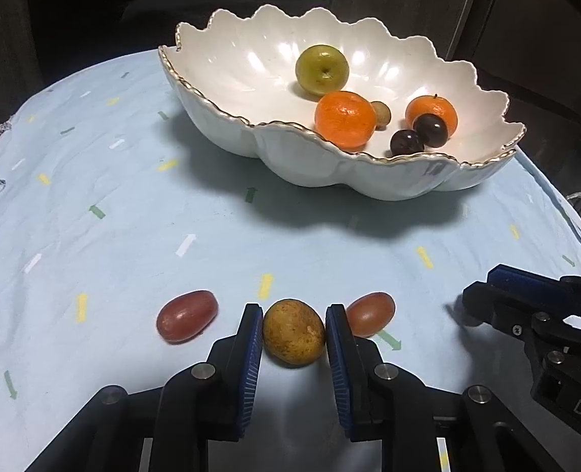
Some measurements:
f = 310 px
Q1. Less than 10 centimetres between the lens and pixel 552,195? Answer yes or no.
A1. No

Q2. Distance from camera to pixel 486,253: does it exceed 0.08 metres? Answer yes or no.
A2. Yes

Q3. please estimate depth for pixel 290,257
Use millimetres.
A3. About 164 millimetres

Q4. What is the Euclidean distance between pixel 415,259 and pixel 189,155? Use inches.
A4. About 6.5 inches

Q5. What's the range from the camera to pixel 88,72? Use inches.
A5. About 11.2 inches

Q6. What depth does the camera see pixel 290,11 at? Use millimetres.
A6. About 472 millimetres

